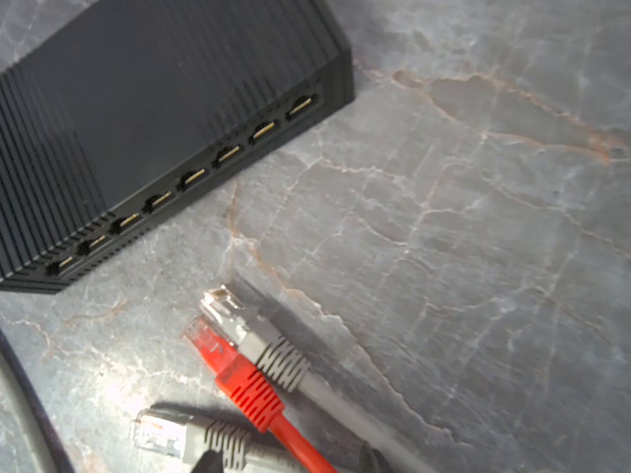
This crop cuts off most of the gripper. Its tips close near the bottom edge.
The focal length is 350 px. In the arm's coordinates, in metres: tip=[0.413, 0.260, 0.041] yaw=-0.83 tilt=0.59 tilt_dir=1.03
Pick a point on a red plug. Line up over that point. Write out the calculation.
Red plug: pixel (242, 381)
Where the gripper would land: (292, 452)
Offset right in the picture ≈ -0.016 m
Offset up in the picture ≈ 0.019 m
Picture right, in the arm's axes = (cos(yaw), sin(yaw)) = (cos(-0.83), sin(-0.83)) = (0.675, -0.738)
Picture up, in the arm's axes = (-sin(yaw), cos(yaw)) = (0.738, 0.675)
Move = offset right · picture right + offset up · picture up = -0.016 · (0.675, -0.738) + 0.019 · (0.738, 0.675) = (0.003, 0.025) m
Goal = tip + move = (0.413, 0.260) + (0.003, 0.025) = (0.416, 0.285) m
Distance to move = √(0.003² + 0.025²) = 0.025 m
Lined up already (within 0.02 m)? 0.025 ≥ 0.02, so no
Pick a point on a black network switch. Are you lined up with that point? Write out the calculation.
Black network switch: pixel (190, 72)
Where the gripper would land: (292, 452)
Offset right in the picture ≈ -0.030 m
Offset up in the picture ≈ 0.112 m
Picture right, in the arm's axes = (cos(yaw), sin(yaw)) = (cos(-0.83), sin(-0.83)) = (0.675, -0.738)
Picture up, in the arm's axes = (-sin(yaw), cos(yaw)) = (0.738, 0.675)
Move = offset right · picture right + offset up · picture up = -0.030 · (0.675, -0.738) + 0.112 · (0.738, 0.675) = (0.062, 0.098) m
Goal = tip + move = (0.413, 0.260) + (0.062, 0.098) = (0.475, 0.358) m
Distance to move = √(0.062² + 0.098²) = 0.116 m
Lined up (within 0.02 m)? 0.116 ≥ 0.02, so no
